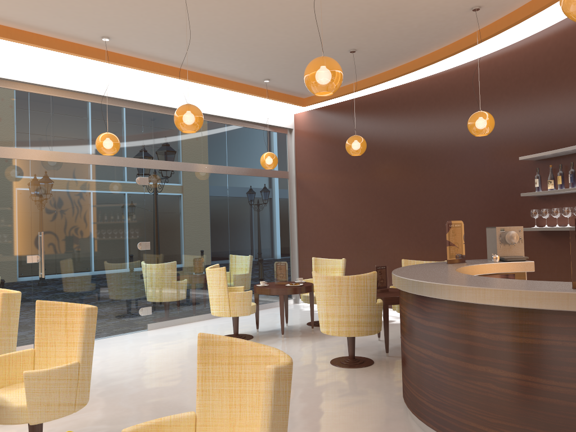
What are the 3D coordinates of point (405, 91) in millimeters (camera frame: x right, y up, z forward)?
(1919, 2019, 8122)

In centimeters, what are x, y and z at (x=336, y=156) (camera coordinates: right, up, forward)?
(90, 111, 926)

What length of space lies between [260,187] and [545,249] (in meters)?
5.06

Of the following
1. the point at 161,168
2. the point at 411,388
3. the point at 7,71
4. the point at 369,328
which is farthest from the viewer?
the point at 161,168

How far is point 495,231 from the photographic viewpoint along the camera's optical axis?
16.3 ft

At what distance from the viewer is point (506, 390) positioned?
290 cm

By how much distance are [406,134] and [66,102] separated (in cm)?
515

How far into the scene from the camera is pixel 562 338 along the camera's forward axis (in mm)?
2703

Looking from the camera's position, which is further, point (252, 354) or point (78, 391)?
point (78, 391)

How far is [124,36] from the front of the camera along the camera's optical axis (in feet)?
20.8

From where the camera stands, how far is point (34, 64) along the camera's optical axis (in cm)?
655

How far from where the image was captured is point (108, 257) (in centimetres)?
725

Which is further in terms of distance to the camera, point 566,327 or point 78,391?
point 78,391

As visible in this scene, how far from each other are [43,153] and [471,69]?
6.03m

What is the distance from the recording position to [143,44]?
6640 mm

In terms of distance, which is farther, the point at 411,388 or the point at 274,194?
the point at 274,194

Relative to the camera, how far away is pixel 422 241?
789 centimetres

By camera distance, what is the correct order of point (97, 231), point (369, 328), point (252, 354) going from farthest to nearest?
point (97, 231) > point (369, 328) > point (252, 354)

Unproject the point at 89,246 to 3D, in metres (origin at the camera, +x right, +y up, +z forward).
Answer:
(-2.81, -0.43, 7.06)

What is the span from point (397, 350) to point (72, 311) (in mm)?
3785

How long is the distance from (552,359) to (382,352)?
10.7 feet

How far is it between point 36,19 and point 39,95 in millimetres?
1192

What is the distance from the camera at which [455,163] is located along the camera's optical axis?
7367 millimetres
